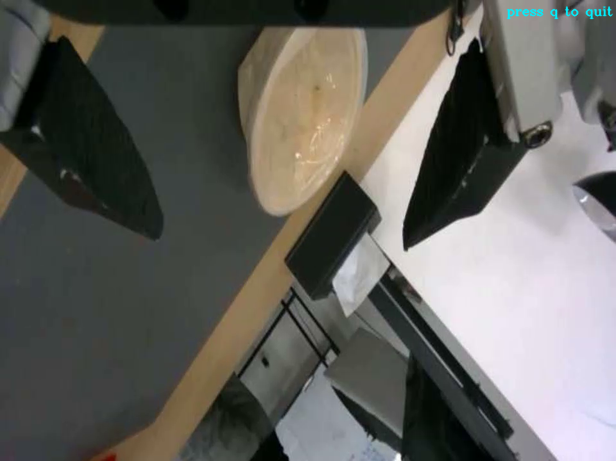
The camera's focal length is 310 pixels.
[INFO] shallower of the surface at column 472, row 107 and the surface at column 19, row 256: The surface at column 472, row 107
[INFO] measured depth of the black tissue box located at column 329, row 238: 63.4cm
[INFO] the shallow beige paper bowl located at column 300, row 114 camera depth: 35.4cm
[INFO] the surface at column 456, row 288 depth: 70.3cm
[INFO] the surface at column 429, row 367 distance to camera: 83.3cm
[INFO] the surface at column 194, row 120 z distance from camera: 28.8cm
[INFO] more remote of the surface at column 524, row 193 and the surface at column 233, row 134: The surface at column 524, row 193
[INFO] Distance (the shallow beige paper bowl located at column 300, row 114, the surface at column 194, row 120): 11.9cm
